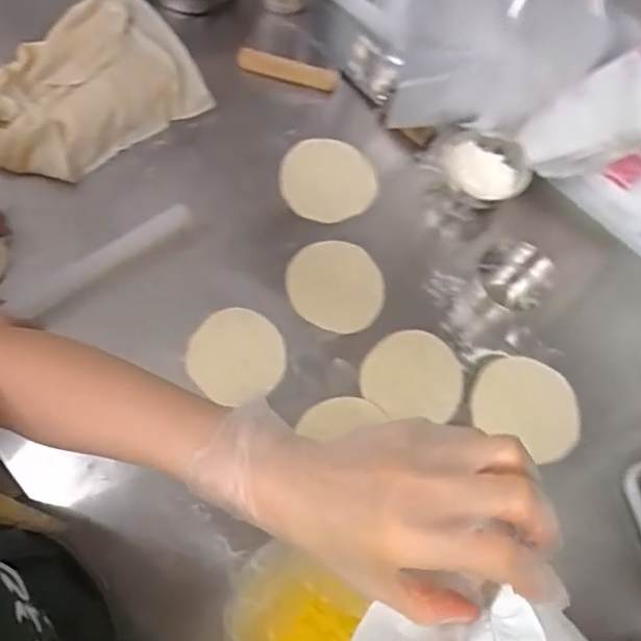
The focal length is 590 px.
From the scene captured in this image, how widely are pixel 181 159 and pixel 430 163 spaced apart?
35.4 centimetres

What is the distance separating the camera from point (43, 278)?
0.736m

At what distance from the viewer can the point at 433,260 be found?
93.6 cm

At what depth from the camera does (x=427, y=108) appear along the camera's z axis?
829mm

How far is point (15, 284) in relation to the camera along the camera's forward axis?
0.724 meters

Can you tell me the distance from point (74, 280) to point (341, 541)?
59.4cm

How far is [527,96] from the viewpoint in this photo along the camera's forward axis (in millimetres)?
803

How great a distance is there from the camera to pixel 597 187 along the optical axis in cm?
83.3

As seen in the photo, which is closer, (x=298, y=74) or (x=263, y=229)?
(x=263, y=229)

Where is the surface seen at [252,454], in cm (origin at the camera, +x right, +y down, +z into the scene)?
(-3.9, 7.5, 32.3)

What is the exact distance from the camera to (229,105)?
888mm

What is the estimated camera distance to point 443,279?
81.1 centimetres

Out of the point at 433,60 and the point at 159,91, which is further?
the point at 159,91

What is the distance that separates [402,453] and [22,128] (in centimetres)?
76.0

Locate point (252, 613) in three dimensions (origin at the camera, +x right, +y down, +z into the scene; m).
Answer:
(-0.067, 0.281, 0.549)

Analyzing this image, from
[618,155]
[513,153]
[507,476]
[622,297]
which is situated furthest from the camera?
[622,297]

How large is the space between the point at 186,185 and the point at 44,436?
542mm

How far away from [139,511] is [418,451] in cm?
46.3

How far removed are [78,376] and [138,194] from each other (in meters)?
0.536

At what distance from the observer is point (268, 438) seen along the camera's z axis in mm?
333

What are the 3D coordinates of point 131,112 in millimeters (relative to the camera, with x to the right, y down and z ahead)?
(-279, -302, 851)

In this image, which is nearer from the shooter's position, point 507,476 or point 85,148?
point 507,476

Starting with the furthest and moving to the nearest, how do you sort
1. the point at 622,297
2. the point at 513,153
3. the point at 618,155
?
the point at 622,297 > the point at 513,153 > the point at 618,155
